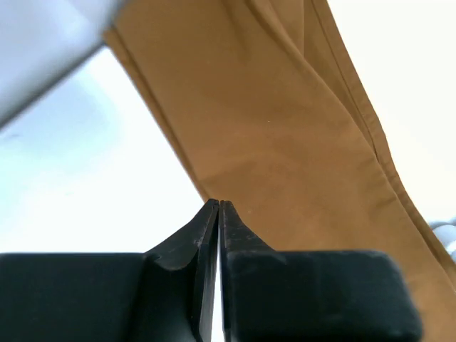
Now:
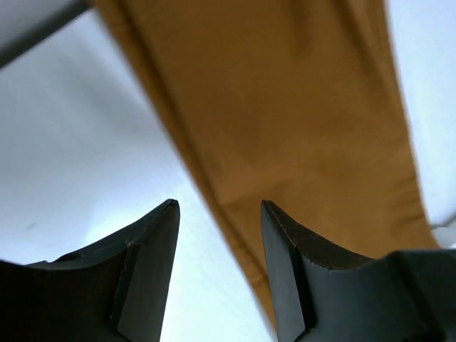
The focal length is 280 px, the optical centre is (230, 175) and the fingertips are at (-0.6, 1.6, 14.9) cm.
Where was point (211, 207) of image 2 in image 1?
[194, 182]
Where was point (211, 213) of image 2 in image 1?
[195, 186]
